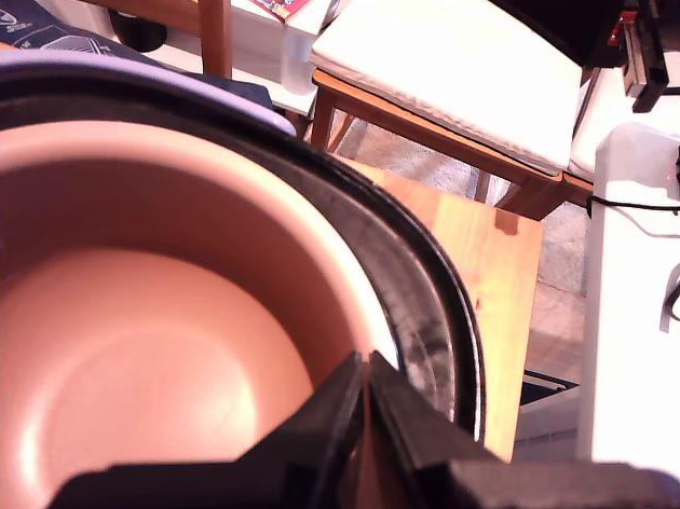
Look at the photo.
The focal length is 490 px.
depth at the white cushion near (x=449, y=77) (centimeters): 61.0
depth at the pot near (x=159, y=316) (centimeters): 17.5
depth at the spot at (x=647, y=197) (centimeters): 43.5
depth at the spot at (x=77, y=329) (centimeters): 16.7
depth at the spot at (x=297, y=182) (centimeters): 17.9
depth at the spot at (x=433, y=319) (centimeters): 16.5
